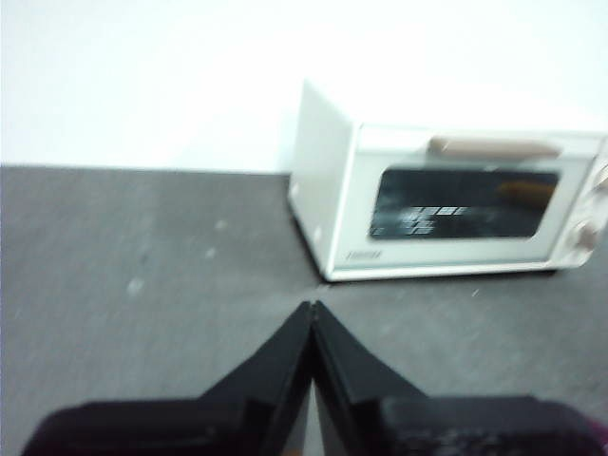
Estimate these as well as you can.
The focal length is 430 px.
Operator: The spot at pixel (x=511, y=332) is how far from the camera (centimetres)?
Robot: ~46.8 centimetres
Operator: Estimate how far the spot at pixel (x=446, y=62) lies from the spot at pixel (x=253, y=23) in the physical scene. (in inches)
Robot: ~13.6 inches
